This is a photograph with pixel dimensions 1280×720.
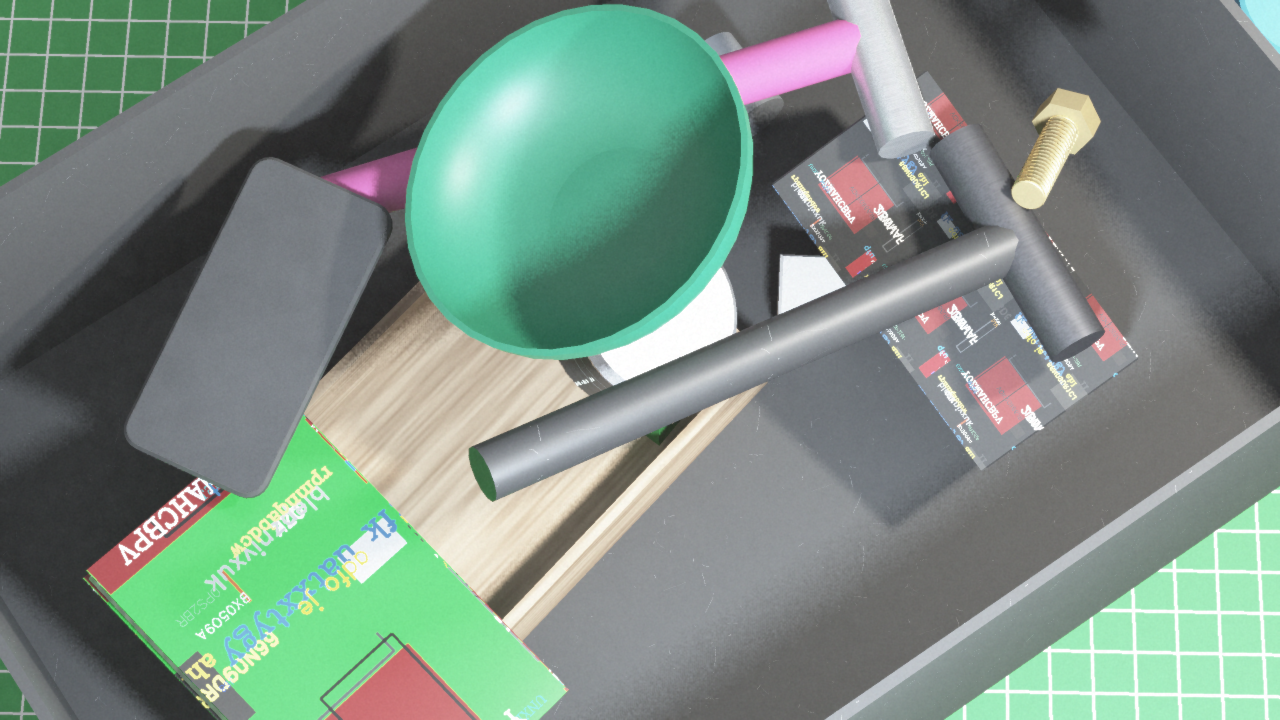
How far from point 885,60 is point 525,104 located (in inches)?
6.44

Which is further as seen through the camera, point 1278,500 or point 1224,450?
point 1278,500

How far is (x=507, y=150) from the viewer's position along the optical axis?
1.299 m

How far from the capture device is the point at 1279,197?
1332 mm

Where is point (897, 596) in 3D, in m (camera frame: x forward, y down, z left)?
(1.351, 0.111, -0.121)

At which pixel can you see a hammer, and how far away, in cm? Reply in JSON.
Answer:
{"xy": [821, 327], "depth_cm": 122.9}

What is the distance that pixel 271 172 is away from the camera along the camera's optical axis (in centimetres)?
129.7

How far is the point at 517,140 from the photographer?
1299 mm

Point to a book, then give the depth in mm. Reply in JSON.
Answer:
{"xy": [315, 605], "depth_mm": 1280}

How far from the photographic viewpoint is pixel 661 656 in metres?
1.342

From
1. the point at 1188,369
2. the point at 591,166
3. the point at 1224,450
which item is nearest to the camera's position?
the point at 1224,450

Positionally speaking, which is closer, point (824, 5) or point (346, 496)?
point (346, 496)

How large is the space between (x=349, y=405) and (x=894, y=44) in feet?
1.036

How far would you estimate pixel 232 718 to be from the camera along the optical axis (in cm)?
124.8

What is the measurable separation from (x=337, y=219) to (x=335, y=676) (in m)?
0.205

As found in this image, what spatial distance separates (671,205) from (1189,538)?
0.291 meters

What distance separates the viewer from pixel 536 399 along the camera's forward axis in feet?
4.538

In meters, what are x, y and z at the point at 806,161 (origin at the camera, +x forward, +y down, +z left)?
(1.311, -0.091, -0.076)

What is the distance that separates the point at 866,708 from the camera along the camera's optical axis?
116.8 cm
